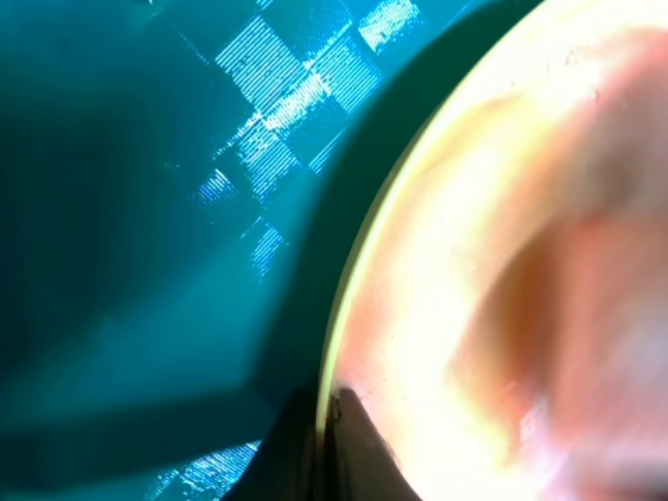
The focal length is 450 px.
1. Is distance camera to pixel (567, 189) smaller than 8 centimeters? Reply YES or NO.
NO
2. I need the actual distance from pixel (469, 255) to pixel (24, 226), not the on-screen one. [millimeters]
Best guess: 88 millimeters.
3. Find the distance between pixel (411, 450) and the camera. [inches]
Looks like 4.3 inches.
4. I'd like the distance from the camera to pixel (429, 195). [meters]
Roughly 0.098 meters.
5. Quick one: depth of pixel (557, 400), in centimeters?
Around 12.4 centimeters.
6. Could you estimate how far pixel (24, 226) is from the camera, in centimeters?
Roughly 7.3 centimeters from the viewpoint.
